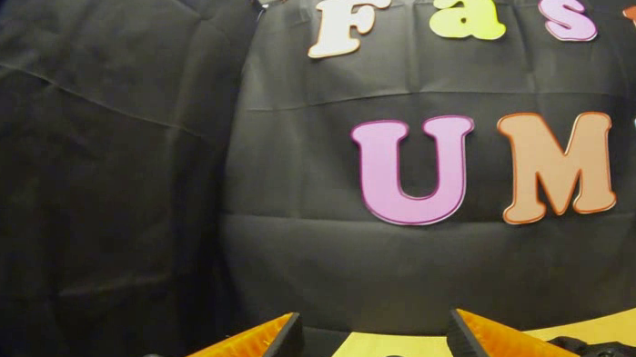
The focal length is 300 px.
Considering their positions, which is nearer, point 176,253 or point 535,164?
point 535,164

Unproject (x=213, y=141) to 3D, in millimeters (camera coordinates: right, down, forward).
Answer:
(-315, -122, 814)

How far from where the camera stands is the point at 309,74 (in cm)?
85.6

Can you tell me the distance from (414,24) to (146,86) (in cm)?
76.9

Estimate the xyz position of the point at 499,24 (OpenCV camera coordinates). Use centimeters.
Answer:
(50.4, -52.6, 61.0)

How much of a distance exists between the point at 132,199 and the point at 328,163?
505 millimetres

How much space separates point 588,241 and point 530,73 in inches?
20.60

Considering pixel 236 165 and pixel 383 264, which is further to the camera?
pixel 236 165

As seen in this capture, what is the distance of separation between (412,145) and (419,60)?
290mm

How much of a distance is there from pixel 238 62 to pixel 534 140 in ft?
3.13

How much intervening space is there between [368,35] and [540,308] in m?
1.01

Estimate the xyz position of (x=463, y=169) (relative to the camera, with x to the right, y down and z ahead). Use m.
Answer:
(0.337, -0.024, 0.611)

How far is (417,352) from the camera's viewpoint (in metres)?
0.50

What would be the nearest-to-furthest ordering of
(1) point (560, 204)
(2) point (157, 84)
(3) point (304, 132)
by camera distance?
1. (1) point (560, 204)
2. (2) point (157, 84)
3. (3) point (304, 132)

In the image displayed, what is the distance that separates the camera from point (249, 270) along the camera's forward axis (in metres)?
0.81

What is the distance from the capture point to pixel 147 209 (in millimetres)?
557

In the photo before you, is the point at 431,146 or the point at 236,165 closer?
the point at 431,146

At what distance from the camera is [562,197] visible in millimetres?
490

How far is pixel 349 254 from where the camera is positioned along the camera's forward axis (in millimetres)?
693

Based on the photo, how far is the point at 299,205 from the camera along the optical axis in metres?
0.79

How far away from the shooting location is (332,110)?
797 mm

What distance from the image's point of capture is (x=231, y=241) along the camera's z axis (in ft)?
2.77

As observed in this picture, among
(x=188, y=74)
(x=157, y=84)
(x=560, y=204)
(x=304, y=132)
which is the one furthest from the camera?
(x=304, y=132)
